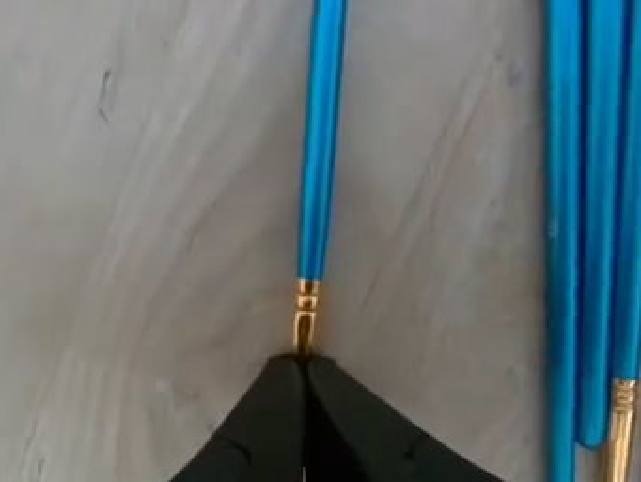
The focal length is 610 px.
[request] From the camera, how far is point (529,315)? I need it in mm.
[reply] Looks like 107 mm.
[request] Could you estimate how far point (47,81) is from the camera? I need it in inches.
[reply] Its depth is about 3.7 in.
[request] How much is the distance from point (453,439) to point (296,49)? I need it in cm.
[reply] That's roughly 7.2 cm.
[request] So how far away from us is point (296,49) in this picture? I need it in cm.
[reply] Depth: 9.6 cm.
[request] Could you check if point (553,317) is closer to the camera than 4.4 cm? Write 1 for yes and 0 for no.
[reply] 0
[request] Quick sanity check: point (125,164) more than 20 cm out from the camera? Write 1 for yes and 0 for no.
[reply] 0
